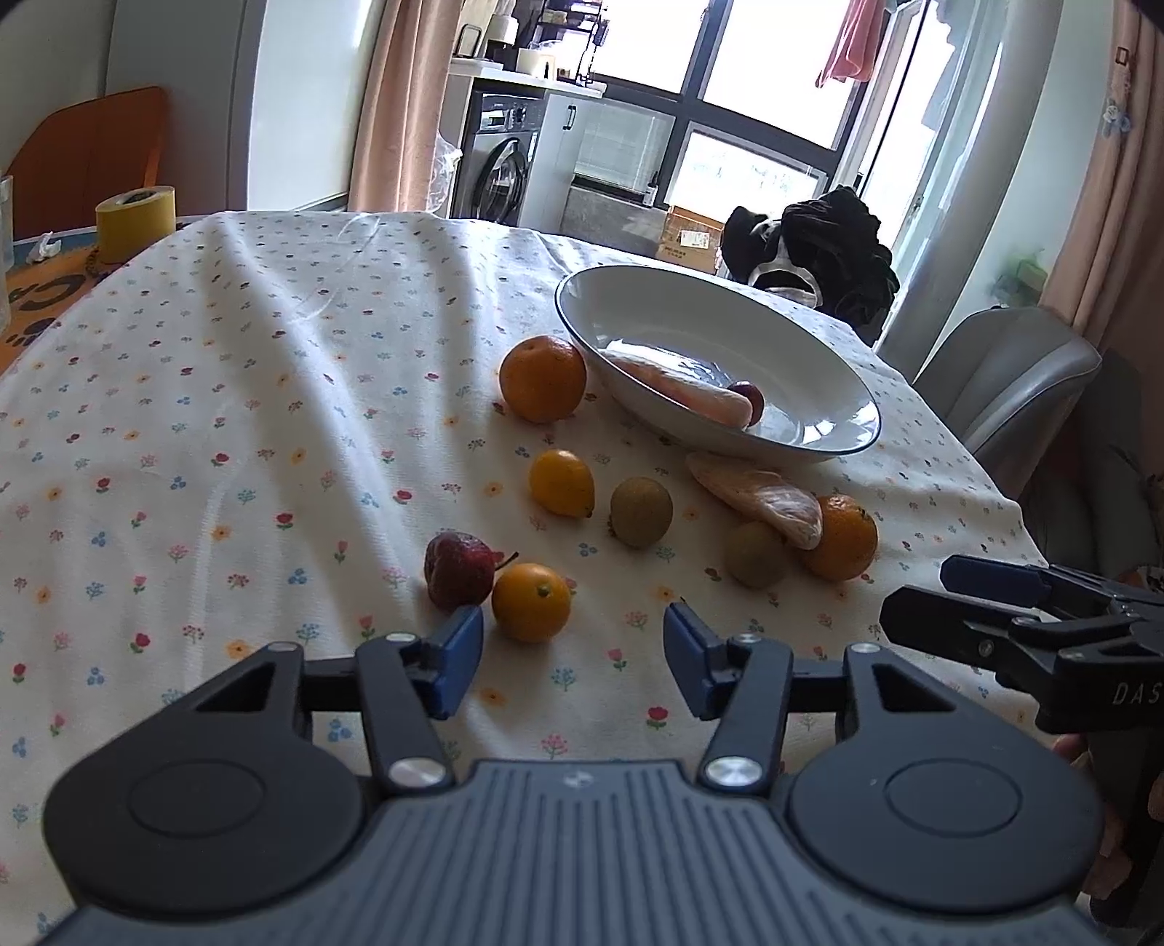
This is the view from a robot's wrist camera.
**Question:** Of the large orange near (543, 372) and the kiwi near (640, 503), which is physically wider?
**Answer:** The large orange.

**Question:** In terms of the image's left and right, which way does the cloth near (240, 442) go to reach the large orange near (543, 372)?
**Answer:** Right.

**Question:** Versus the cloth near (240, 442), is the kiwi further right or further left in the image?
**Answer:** Right.

